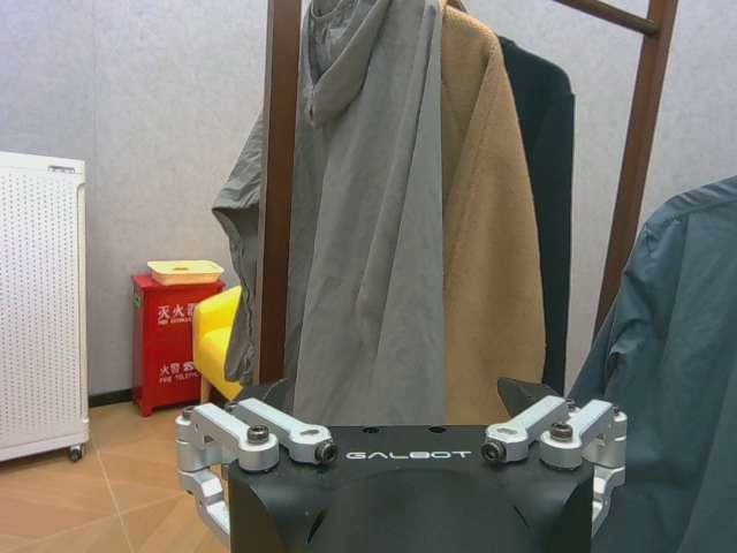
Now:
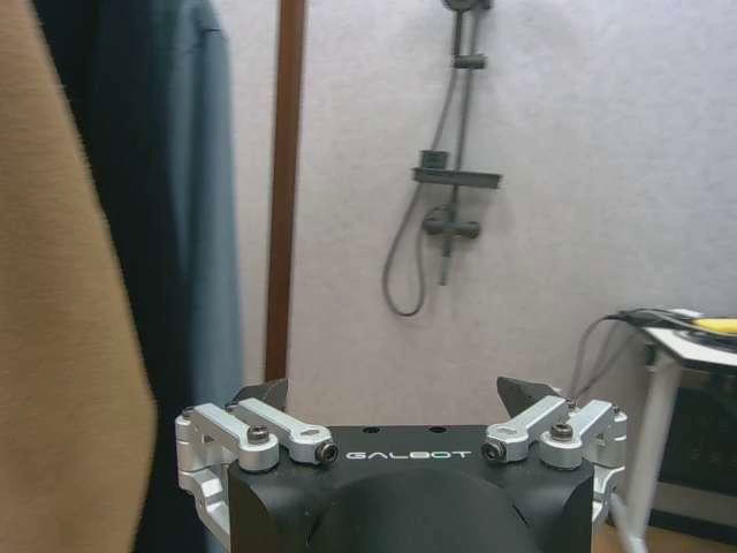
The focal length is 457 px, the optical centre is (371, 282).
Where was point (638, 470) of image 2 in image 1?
out of view
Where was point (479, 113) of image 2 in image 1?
out of view
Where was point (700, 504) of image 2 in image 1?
out of view
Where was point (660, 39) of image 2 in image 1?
out of view
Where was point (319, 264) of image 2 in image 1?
hidden
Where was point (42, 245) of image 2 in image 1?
[537, 265]
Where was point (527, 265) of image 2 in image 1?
out of view
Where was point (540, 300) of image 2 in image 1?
out of view
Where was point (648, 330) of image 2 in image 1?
out of view
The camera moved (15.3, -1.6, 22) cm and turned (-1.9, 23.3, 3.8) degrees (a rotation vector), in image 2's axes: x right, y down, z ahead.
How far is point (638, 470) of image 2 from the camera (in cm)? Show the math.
Match in image 1: out of view, so can't triangulate
Estimated depth ~ 133.0 cm
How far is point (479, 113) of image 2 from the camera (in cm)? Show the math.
Match in image 1: out of view, so can't triangulate
Estimated depth ~ 149.9 cm
